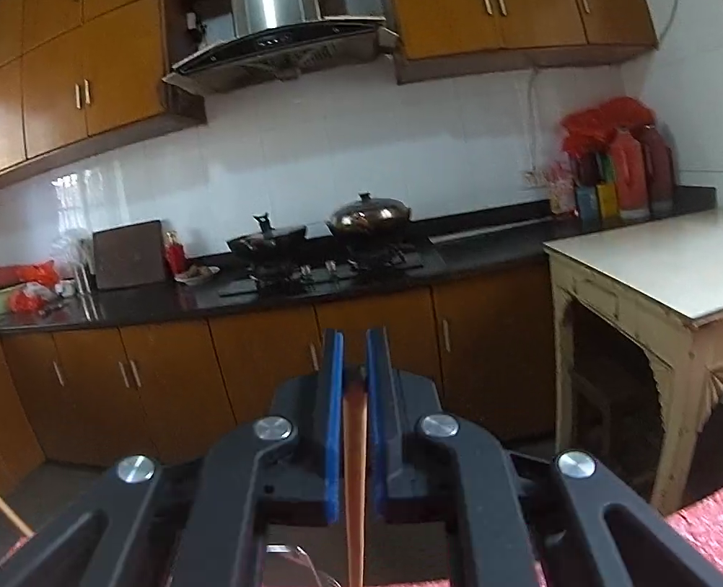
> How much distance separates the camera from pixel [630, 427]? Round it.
Estimated at 39 inches.
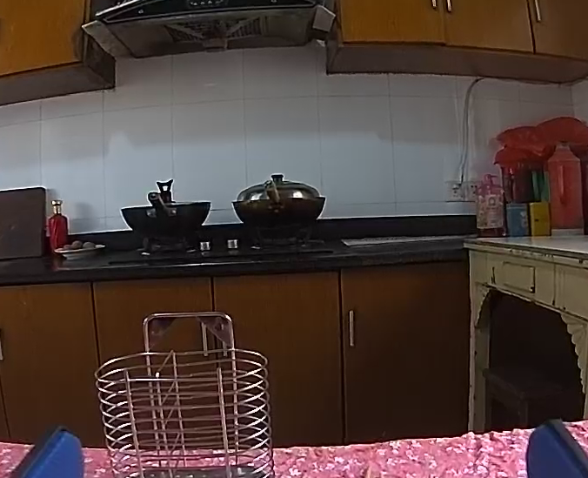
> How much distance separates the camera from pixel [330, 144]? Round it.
Estimated at 81 inches.
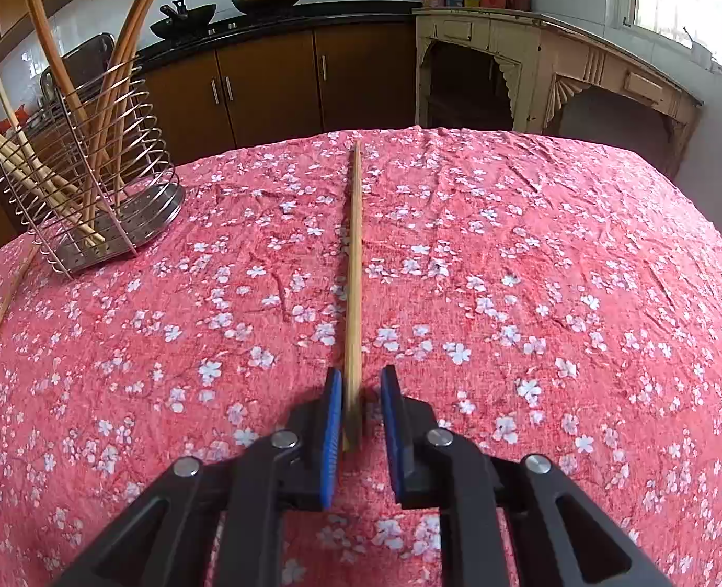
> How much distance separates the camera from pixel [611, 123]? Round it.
Estimated at 35 inches.
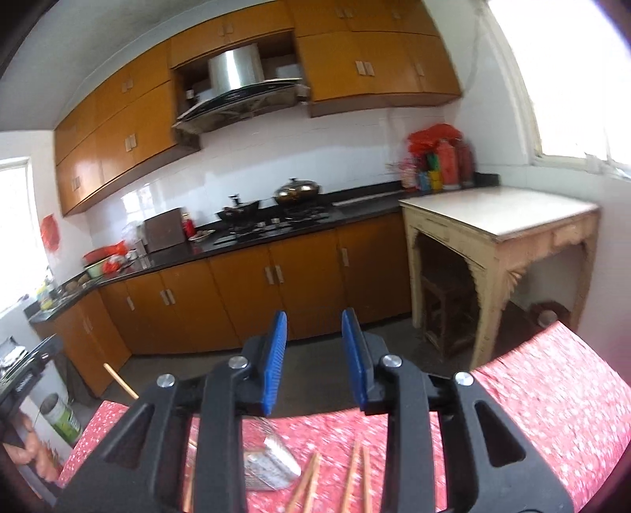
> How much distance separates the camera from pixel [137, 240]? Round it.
Estimated at 66 inches.
